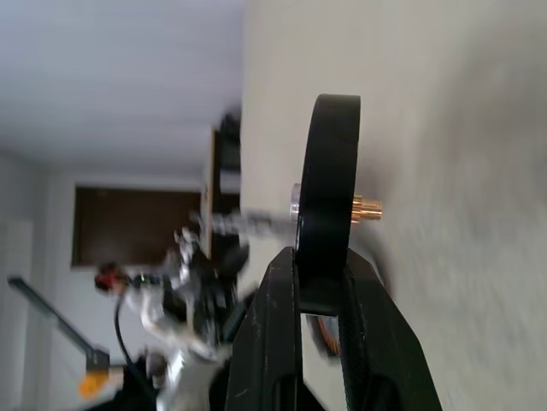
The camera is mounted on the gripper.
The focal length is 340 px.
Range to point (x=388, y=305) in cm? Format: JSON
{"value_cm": 7.2}
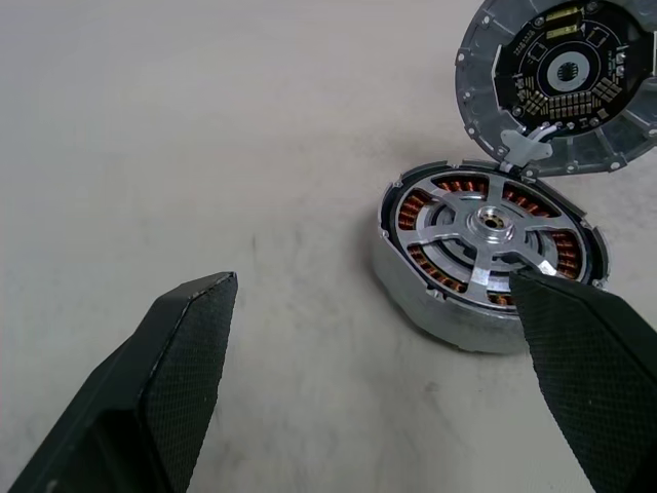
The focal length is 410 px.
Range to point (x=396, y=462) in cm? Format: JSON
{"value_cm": 11.8}
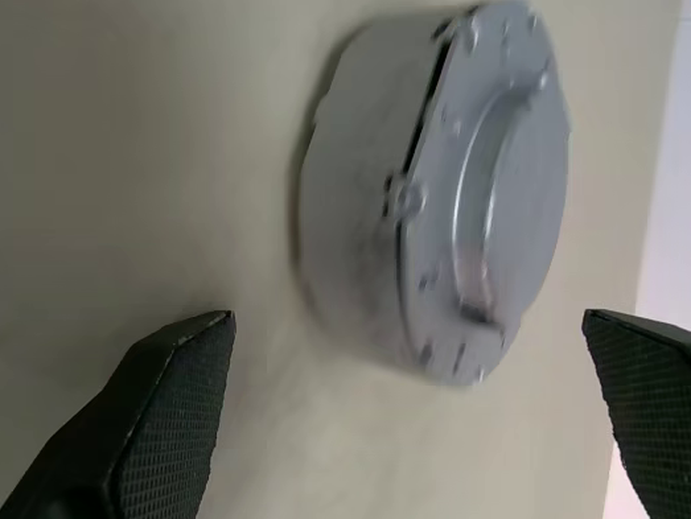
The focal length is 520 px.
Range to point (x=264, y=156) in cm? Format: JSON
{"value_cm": 10.7}
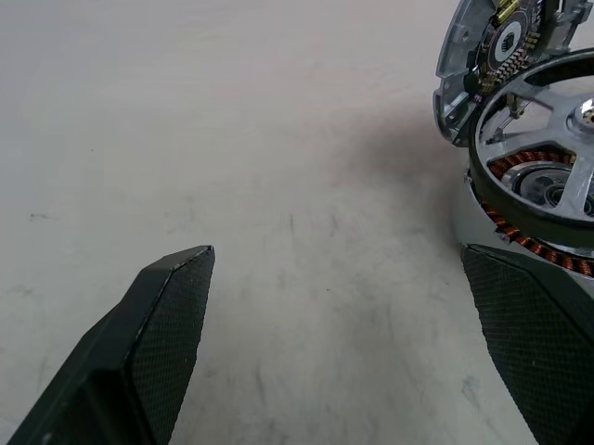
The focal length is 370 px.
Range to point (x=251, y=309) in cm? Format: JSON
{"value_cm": 14.5}
